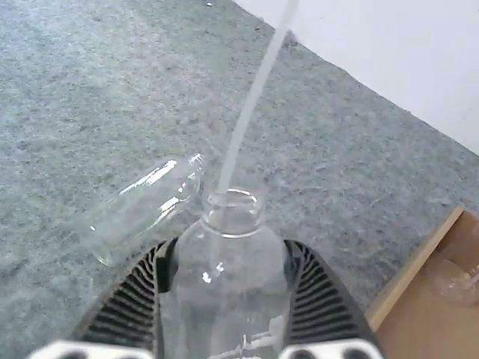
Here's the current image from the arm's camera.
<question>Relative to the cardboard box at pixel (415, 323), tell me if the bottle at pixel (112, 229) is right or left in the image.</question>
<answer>left</answer>
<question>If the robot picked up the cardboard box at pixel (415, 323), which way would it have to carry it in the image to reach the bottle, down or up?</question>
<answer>up</answer>
